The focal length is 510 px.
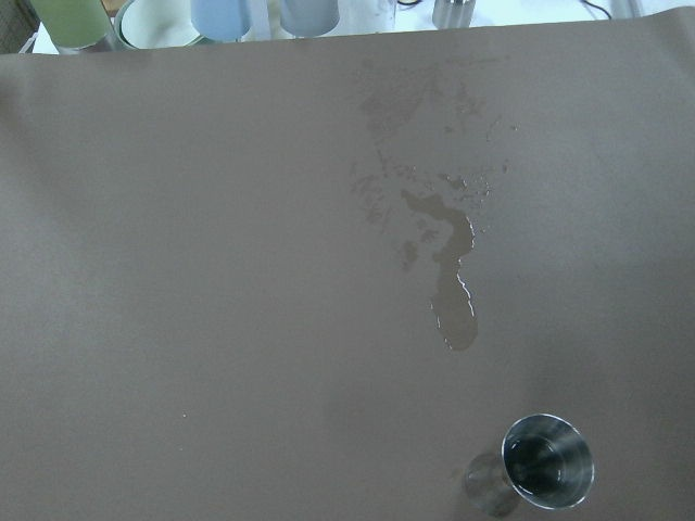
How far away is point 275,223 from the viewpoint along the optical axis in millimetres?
465

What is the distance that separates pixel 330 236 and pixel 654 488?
318mm

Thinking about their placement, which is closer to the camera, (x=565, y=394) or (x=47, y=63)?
(x=565, y=394)

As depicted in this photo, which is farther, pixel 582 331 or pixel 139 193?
pixel 139 193

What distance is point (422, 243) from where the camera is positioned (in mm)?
456

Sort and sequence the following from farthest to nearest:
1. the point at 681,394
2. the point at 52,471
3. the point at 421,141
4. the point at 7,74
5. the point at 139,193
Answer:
the point at 7,74, the point at 421,141, the point at 139,193, the point at 681,394, the point at 52,471

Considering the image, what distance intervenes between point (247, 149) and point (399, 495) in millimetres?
344

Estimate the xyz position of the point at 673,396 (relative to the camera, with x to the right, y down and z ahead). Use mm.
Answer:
(255, 105, 394)

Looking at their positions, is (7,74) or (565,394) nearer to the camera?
(565,394)

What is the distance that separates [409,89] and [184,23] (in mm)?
353

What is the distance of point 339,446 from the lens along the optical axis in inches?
14.76

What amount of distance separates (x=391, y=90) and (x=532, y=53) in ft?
0.565

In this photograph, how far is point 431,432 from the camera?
38.0cm

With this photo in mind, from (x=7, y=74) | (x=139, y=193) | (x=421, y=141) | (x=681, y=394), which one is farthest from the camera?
(x=7, y=74)

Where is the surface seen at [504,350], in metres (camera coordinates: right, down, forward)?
(0.127, 0.070, 0.411)

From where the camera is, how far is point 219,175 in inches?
19.27

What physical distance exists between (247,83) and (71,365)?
0.331m

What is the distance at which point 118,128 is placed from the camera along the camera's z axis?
515mm

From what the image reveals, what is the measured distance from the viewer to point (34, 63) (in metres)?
0.557

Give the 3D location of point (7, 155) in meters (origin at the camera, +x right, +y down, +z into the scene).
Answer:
(-0.338, -0.107, 0.498)

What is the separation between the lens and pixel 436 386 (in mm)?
396

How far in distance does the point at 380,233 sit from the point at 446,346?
0.118 m

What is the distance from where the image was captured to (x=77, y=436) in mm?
376
